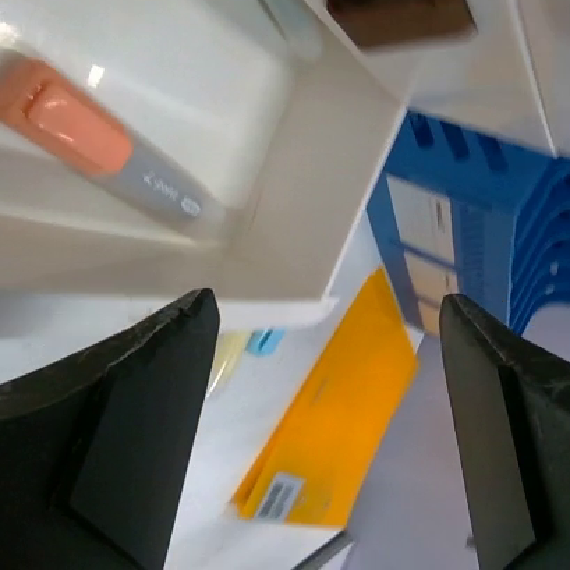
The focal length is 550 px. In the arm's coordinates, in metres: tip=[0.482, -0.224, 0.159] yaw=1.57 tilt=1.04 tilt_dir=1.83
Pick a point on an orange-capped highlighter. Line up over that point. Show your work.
Orange-capped highlighter: at (36, 102)
Spot straight below the gripper: (33, 173)
Error right in the image ≈ -0.003 m
Error up in the image ≈ 0.036 m
Image right, in the arm's axes = (cos(yaw), sin(yaw)) = (cos(1.57), sin(1.57)) = (0.001, 1.000)
Image up, in the arm's axes = (-sin(yaw), cos(yaw)) = (-1.000, 0.001)
Move = error right × image right + error up × image up = -0.003 × (0.001, 1.000) + 0.036 × (-1.000, 0.001) = (-0.036, -0.003) m
Target = tip + move = (0.482, -0.224) + (-0.036, -0.003) = (0.446, -0.227) m
Distance to move = √((-0.036)² + (-0.003)²) = 0.036 m
Lined up to begin with (within 0.02 m)? 0.036 ≥ 0.02, so no
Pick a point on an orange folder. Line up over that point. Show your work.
Orange folder: at (305, 478)
Spot straight below the gripper: (33, 173)
Error right in the image ≈ 0.128 m
Error up in the image ≈ -0.411 m
Image right, in the arm's axes = (cos(yaw), sin(yaw)) = (cos(1.57), sin(1.57)) = (0.001, 1.000)
Image up, in the arm's axes = (-sin(yaw), cos(yaw)) = (-1.000, 0.001)
Move = error right × image right + error up × image up = 0.128 × (0.001, 1.000) + (-0.411) × (-1.000, 0.001) = (0.411, 0.128) m
Target = tip + move = (0.482, -0.224) + (0.411, 0.128) = (0.893, -0.096) m
Distance to move = √(0.411² + 0.128²) = 0.430 m
Lined up to begin with (within 0.02 m)? 0.430 ≥ 0.02, so no
